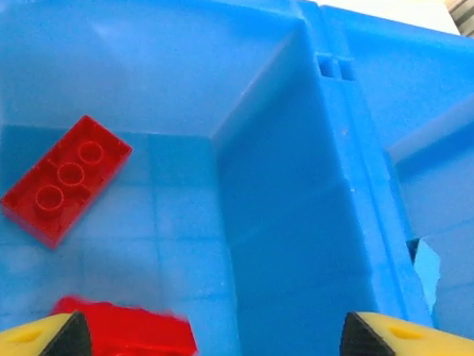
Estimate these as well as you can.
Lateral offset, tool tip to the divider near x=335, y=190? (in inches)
It's 2 in right.
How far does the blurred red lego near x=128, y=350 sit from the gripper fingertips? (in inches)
4 in away.
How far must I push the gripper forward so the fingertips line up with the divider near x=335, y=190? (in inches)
3 in from the fingertips.
